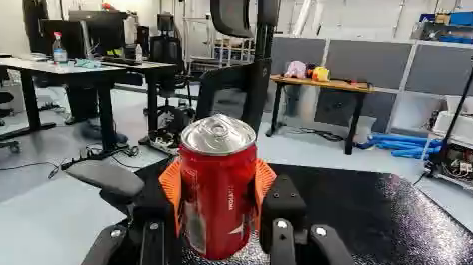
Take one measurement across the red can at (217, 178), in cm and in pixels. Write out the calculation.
Actual size ≈ 11.0 cm
Endpoints: (217, 114), (217, 259)
Apparent size = 259 − 114 = 145 px
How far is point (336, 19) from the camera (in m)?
6.715
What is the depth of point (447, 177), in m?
2.025
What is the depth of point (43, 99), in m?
3.720
